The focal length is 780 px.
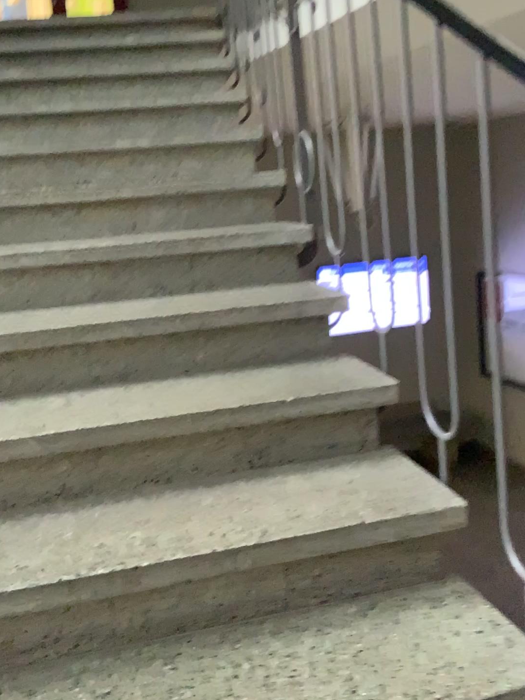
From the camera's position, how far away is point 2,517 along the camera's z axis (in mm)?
1539

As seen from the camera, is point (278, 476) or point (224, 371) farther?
point (224, 371)

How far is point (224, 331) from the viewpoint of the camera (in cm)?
193

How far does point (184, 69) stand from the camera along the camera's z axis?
3228 millimetres

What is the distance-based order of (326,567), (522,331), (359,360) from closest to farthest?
(522,331), (326,567), (359,360)

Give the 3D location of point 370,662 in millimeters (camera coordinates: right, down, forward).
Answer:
(170, 494, 1268)

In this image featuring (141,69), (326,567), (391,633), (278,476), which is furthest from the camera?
(141,69)

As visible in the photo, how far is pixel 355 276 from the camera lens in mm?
1812

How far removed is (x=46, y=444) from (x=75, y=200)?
1014 mm

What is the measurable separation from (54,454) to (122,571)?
1.15 ft

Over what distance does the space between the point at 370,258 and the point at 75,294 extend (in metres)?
0.82

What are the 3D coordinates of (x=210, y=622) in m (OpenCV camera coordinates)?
(-0.09, 0.48, 1.40)

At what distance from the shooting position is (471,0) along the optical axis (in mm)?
2665

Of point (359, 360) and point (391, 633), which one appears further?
point (359, 360)

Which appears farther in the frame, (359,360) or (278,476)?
(359,360)

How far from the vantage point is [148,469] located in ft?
5.36

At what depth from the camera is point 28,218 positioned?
234cm

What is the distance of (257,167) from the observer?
2.58 m

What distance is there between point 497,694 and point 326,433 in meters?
0.65

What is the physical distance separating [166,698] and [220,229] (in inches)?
51.3

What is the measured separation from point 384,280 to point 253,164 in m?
1.04

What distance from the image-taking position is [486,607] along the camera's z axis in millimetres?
1405

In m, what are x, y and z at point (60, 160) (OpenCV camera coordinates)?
(-0.66, -0.62, 2.52)
